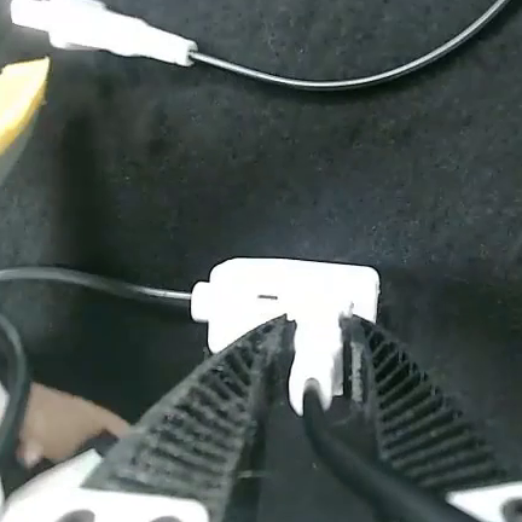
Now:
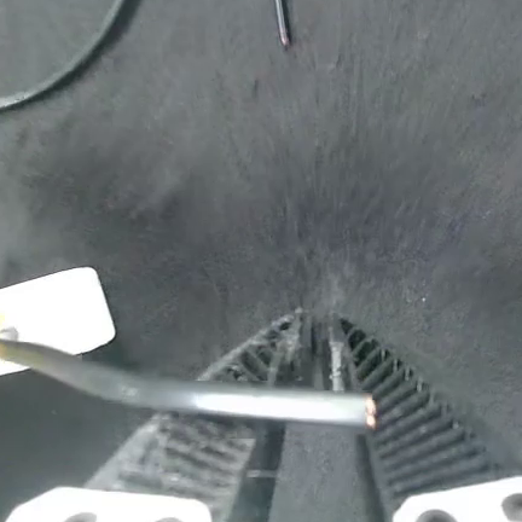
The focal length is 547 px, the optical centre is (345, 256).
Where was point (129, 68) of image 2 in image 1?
[512, 64]
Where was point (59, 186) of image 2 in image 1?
[392, 196]
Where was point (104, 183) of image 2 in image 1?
[447, 202]
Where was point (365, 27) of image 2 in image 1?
out of view
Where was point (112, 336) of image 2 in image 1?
hidden
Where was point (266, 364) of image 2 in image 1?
on the gripper
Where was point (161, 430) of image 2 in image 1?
on the gripper
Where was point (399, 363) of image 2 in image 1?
on the gripper
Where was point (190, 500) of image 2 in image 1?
on the gripper
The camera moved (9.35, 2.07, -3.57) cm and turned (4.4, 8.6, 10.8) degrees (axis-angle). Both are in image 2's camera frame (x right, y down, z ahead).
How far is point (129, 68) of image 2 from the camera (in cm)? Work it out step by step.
Match in image 1: (512, 64)
Lens distortion: small
Without the rotation = (512, 64) rotated by (-4.4, -8.6, -10.8) degrees = (390, 96)
Disparity in x = 390 - 129 = 261 px
Pixels from centre = 390 - 345 = 45 px
Depth = (focal length * move right - pixels from centre * move ahead) / disparity = (547 * 9.35 - 45 * (-3.57)) / 261 = (5114.45 - (-160.65)) / 261 = 5275.1 / 261 = 20.2 cm
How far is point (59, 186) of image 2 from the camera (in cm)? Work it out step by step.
Match in image 1: (392, 196)
Lens distortion: small
Without the rotation = (392, 196) rotated by (-4.4, -8.6, -10.8) degrees = (302, 238)
Disparity in x = 302 - 59 = 243 px
Pixels from centre = 302 - 345 = -43 px
Depth = (focal length * move right - pixels from centre * move ahead) / disparity = (547 * 9.35 - (-43) * (-3.57)) / 243 = (5114.45 - 153.51) / 243 = 4960.94 / 243 = 20.4 cm
